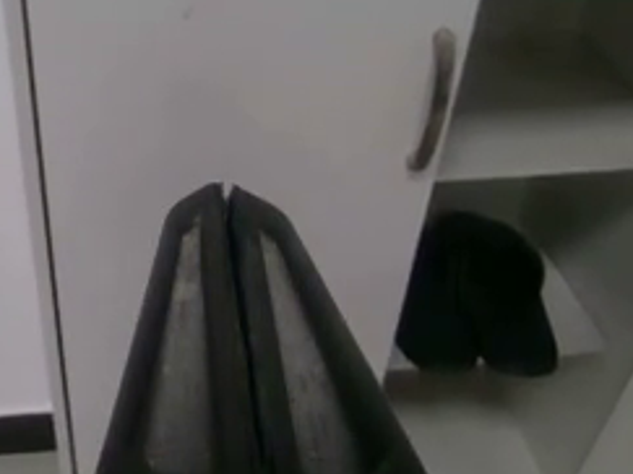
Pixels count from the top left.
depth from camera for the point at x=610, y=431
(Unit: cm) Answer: 91.6 centimeters
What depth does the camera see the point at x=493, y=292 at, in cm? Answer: 95.5 centimeters
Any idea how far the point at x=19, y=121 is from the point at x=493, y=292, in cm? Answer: 60.6 centimeters
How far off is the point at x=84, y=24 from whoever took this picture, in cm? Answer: 46.7 centimeters
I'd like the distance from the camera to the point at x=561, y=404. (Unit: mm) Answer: 1024 millimeters
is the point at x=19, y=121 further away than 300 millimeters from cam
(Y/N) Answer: Y
